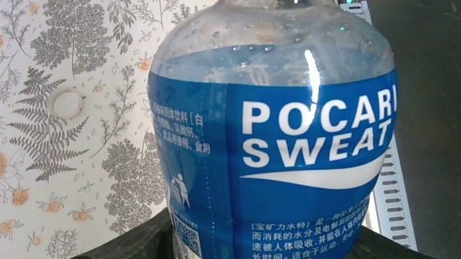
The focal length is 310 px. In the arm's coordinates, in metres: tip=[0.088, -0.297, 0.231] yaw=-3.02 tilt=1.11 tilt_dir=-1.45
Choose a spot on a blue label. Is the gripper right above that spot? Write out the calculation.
Blue label: pixel (280, 155)
Going straight down, the gripper lands at: (255, 202)
Gap right in the picture ≈ 0.005 m
Gap up in the picture ≈ -0.003 m
Picture right, in the arm's axes = (cos(yaw), sin(yaw)) = (cos(-3.02), sin(-3.02)) = (-0.993, -0.121)
Picture up, in the arm's axes = (-sin(yaw), cos(yaw)) = (0.121, -0.993)
Move = gap right × picture right + gap up × picture up = 0.005 × (-0.993, -0.121) + (-0.003) × (0.121, -0.993) = (-0.005, 0.002) m
Goal = tip + move = (0.088, -0.297) + (-0.005, 0.002) = (0.083, -0.295) m
Distance to move = √((-0.005)² + 0.002²) = 0.005 m
Lined up (within 0.02 m)? 0.005 < 0.02, so yes
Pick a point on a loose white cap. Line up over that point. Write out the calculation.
Loose white cap: pixel (66, 103)
Going straight down, the gripper lands at: (255, 202)
Gap right in the picture ≈ -0.244 m
Gap up in the picture ≈ 0.153 m
Picture right, in the arm's axes = (cos(yaw), sin(yaw)) = (cos(-3.02), sin(-3.02)) = (-0.993, -0.121)
Picture up, in the arm's axes = (-sin(yaw), cos(yaw)) = (0.121, -0.993)
Move = gap right × picture right + gap up × picture up = -0.244 × (-0.993, -0.121) + 0.153 × (0.121, -0.993) = (0.261, -0.122) m
Goal = tip + move = (0.088, -0.297) + (0.261, -0.122) = (0.349, -0.419) m
Distance to move = √(0.261² + (-0.122)²) = 0.288 m
Lined up already (within 0.02 m)? 0.288 ≥ 0.02, so no
